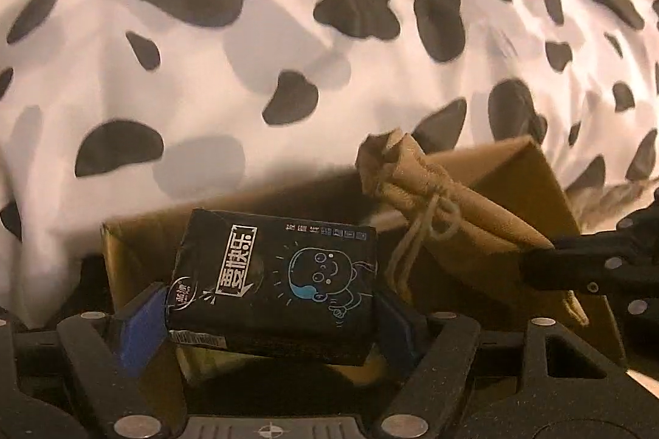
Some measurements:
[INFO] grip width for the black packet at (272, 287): 0.065 meters
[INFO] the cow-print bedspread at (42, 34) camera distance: 0.240 meters
